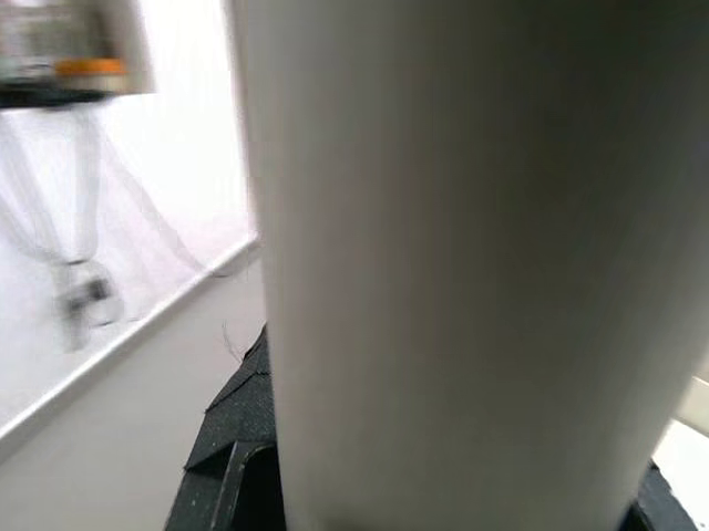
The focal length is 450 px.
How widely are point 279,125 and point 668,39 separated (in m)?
0.03

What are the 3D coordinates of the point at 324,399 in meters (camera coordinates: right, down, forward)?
(-0.003, 0.015, 0.048)

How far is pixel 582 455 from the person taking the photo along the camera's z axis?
44mm

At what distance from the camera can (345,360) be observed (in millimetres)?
45

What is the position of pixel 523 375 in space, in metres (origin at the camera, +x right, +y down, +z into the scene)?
(0.015, 0.010, 0.039)

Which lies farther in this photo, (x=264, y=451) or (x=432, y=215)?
(x=264, y=451)

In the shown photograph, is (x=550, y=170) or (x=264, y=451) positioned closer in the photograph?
(x=550, y=170)

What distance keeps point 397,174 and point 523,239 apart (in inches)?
0.45

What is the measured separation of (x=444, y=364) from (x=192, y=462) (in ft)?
0.13

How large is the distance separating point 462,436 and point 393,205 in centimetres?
2.3

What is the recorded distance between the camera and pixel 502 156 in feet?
0.11

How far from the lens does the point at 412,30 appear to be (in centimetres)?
3.5

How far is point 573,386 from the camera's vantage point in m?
0.04

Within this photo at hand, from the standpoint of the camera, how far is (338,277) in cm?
4.1

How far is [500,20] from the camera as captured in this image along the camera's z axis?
0.109ft

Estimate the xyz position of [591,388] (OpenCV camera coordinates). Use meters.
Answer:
(0.021, 0.011, 0.040)

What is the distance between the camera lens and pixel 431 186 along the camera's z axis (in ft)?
0.12

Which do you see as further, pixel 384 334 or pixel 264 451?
pixel 264 451

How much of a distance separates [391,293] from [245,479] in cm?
3.9

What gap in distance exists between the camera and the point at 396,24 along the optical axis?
0.115ft
